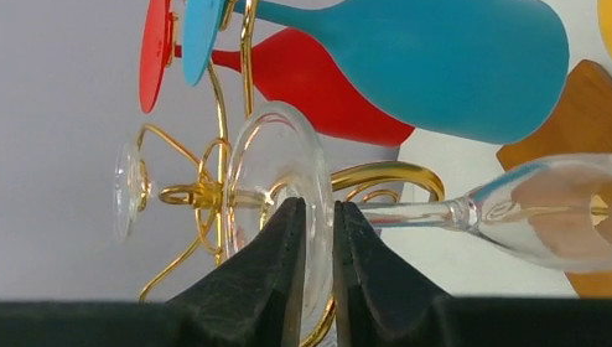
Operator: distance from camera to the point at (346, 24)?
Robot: About 9.2in
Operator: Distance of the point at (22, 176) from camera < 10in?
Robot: No
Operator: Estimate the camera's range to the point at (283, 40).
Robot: About 12.6in
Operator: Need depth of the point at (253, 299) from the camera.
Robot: About 3.1in
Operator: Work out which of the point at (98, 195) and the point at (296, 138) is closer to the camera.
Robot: The point at (296, 138)
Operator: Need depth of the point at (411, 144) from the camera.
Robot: About 25.4in
